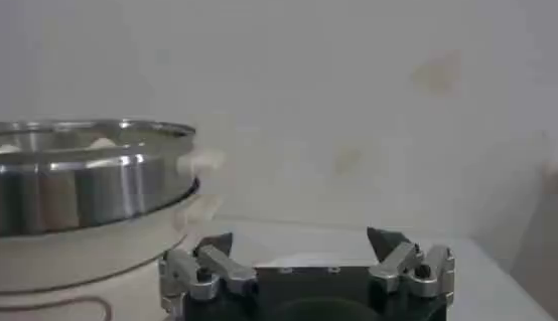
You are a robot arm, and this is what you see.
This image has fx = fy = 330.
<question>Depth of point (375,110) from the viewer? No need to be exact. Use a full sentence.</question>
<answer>From where the picture was taken, point (375,110) is about 63cm away.</answer>
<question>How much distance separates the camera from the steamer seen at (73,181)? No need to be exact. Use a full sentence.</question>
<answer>In camera coordinates, the steamer seen at (73,181) has a depth of 29cm.</answer>
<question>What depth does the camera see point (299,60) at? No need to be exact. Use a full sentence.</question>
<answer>Point (299,60) is at a depth of 63cm.</answer>
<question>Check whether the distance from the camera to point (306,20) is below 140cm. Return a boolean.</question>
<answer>True</answer>
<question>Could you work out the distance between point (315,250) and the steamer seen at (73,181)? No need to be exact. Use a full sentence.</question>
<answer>Between point (315,250) and the steamer seen at (73,181), the distance is 41cm.</answer>
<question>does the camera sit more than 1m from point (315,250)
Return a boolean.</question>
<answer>False</answer>
